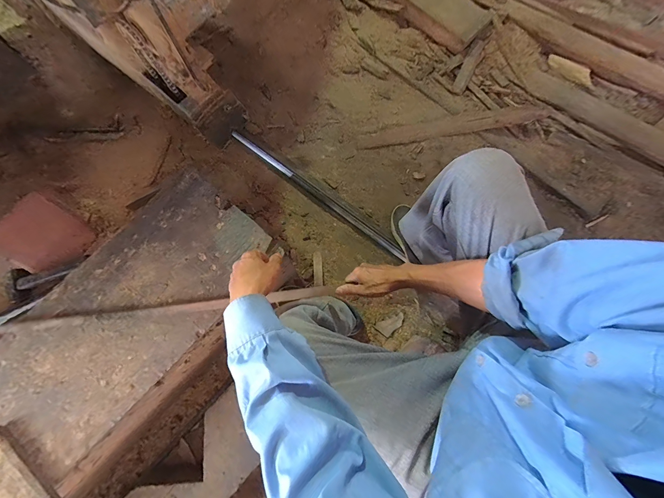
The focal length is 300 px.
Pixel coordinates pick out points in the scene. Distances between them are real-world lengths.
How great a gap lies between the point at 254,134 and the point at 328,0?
634 mm

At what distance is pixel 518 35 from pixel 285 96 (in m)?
0.843

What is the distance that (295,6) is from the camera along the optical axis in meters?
1.171

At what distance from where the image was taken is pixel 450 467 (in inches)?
10.84

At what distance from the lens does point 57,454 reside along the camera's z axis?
1.876 feet

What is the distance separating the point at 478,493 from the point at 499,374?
0.114 metres

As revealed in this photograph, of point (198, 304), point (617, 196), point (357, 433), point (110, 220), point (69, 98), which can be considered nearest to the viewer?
point (357, 433)

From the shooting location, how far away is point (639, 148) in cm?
85.1

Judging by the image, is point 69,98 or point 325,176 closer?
point 325,176

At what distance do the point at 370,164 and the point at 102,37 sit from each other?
37.02 inches

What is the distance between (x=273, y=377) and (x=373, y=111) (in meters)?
0.976

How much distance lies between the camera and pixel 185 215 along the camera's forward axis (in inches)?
26.48

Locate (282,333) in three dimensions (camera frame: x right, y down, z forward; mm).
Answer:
(-63, 107, 374)

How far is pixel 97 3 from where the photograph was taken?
764mm

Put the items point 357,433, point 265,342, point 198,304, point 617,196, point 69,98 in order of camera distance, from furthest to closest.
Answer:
point 69,98 > point 617,196 > point 198,304 > point 265,342 > point 357,433

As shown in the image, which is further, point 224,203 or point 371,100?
point 371,100

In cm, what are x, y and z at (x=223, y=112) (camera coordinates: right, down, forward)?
(-34.2, -43.1, 93.6)

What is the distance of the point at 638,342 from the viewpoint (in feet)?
0.736

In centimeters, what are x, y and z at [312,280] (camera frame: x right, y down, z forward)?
(-6.0, 9.6, 90.2)

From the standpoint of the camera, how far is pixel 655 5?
2.876 ft

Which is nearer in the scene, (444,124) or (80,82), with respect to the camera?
(444,124)

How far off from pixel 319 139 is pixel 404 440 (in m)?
0.916

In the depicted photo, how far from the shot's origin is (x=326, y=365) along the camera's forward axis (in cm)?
41.0
